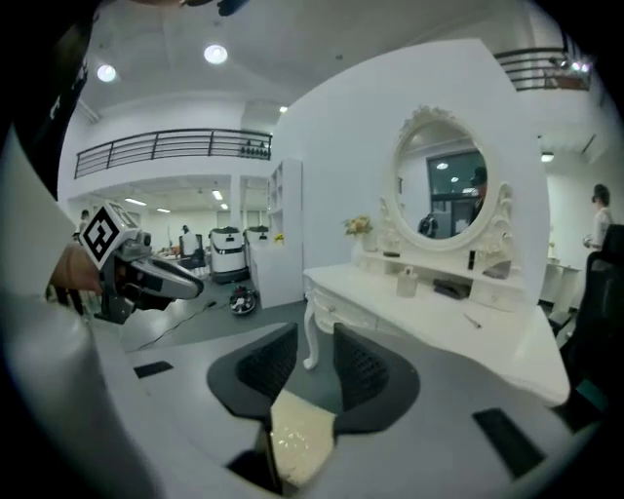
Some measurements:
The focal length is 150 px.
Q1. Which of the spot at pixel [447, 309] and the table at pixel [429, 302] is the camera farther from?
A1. The table at pixel [429, 302].

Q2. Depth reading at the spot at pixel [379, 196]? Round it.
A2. 82 cm.

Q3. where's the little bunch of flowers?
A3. next to the mirror, on the left

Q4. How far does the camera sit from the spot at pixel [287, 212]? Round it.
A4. 176 cm.

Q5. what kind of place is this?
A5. a big white indoor room with a railed upper level

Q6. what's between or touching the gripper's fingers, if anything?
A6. a pale cream, shiny-looking thing

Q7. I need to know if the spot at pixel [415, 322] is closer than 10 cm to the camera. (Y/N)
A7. N.

